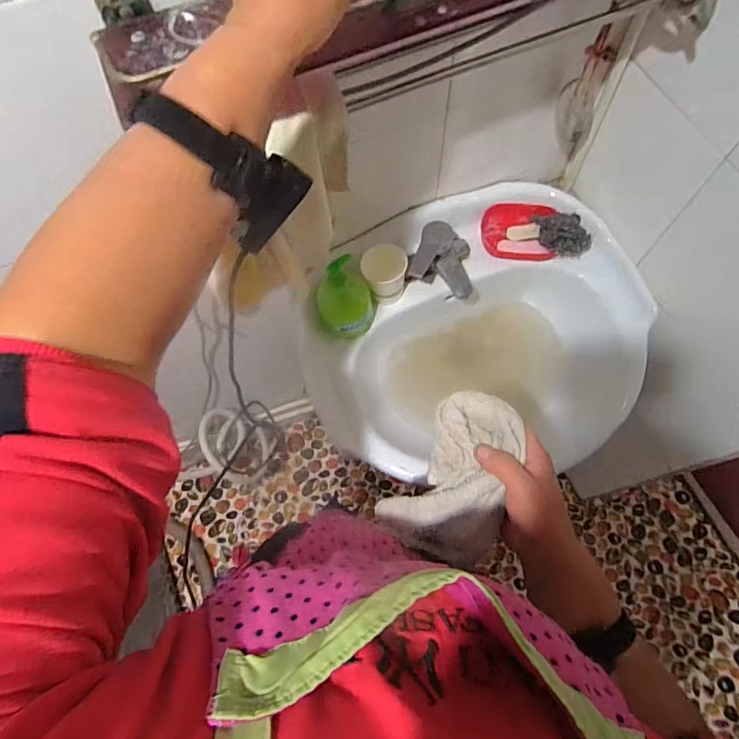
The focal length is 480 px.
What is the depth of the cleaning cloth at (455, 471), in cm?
44.6
